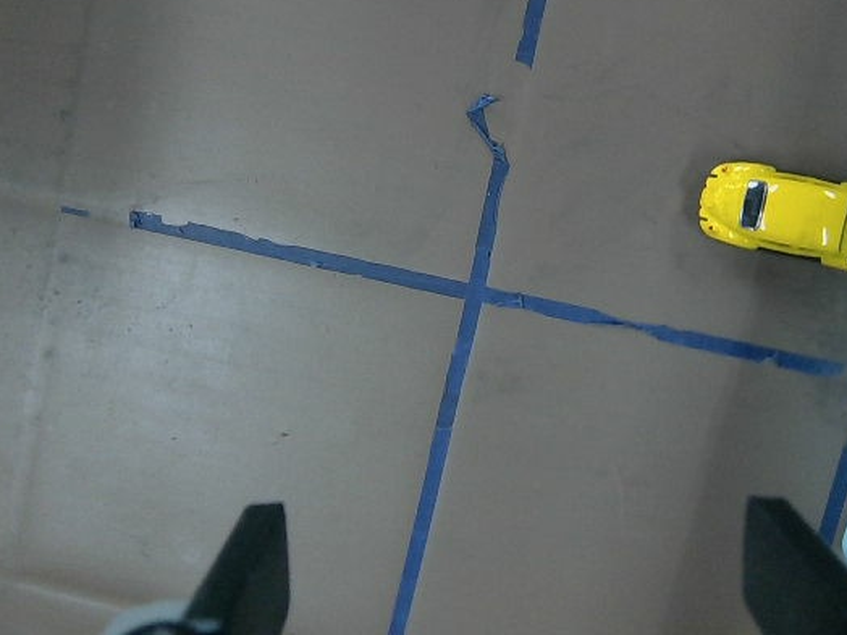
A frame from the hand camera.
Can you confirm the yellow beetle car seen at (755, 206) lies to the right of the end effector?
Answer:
yes
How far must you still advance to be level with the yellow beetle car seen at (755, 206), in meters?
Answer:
around 0.246 meters
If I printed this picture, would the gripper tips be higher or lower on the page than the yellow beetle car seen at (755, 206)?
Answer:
lower
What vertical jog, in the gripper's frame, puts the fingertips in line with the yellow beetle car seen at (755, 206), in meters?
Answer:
up by 0.058 meters
